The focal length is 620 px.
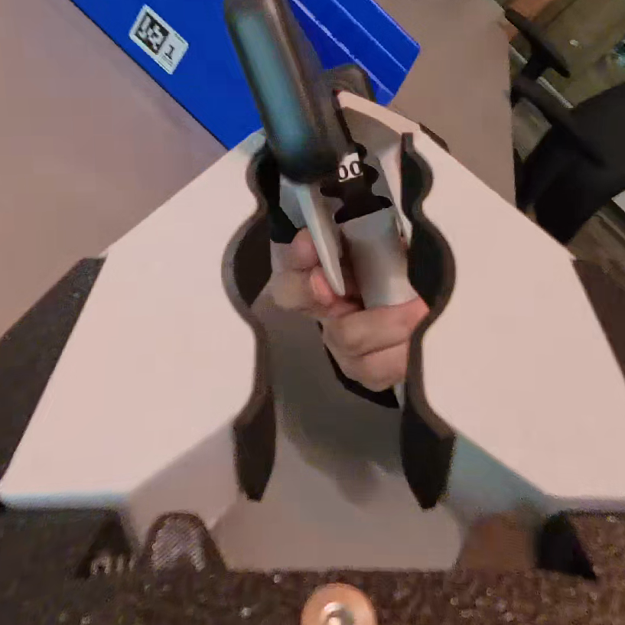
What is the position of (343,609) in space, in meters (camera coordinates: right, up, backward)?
(0.003, -0.024, -0.058)

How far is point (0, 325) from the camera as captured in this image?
0.282 meters

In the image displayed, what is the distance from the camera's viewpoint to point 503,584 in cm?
5.7

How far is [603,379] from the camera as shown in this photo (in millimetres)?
77

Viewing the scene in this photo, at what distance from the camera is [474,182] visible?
0.361 feet

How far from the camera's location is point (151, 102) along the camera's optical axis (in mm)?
419

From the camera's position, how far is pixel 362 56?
1.812 ft

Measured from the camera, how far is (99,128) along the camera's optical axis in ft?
1.232

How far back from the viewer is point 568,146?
111.5 centimetres

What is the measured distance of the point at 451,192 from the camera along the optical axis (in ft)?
0.354
